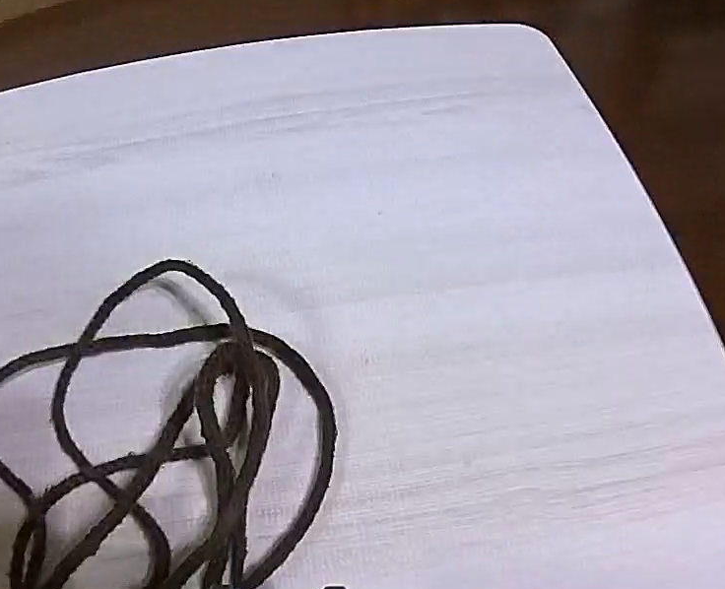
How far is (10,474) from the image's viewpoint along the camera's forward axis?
0.188 meters

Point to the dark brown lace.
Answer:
(239, 418)

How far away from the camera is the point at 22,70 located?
4.371ft

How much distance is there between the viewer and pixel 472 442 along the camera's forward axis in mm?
189

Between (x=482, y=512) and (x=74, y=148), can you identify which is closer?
(x=482, y=512)

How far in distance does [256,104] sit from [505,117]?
9.5 centimetres

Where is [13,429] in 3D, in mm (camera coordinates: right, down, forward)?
(-103, 37, 196)

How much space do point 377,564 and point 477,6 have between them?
1536 mm

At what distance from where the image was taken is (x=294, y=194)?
0.246m

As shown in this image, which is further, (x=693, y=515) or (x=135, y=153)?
(x=135, y=153)

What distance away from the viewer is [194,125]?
0.887 ft

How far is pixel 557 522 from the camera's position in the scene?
17.5 cm

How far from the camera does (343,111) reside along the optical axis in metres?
0.273

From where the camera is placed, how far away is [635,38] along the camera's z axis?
59.02 inches

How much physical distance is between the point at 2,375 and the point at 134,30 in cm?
138.2

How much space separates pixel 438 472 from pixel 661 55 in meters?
1.561

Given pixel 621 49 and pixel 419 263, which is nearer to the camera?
pixel 419 263

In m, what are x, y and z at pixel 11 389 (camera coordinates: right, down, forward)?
(-0.107, 0.026, 0.204)
